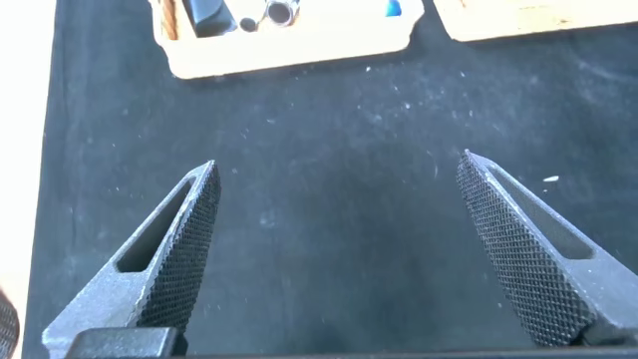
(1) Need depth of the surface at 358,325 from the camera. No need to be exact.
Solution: It's roughly 368 mm from the lens.
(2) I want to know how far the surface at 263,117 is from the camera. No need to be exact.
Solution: I'd say 476 mm.
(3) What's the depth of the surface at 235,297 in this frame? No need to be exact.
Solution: Approximately 373 mm.
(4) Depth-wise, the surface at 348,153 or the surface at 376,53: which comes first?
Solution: Pretty sure it's the surface at 348,153.
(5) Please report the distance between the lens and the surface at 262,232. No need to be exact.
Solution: Approximately 403 mm.
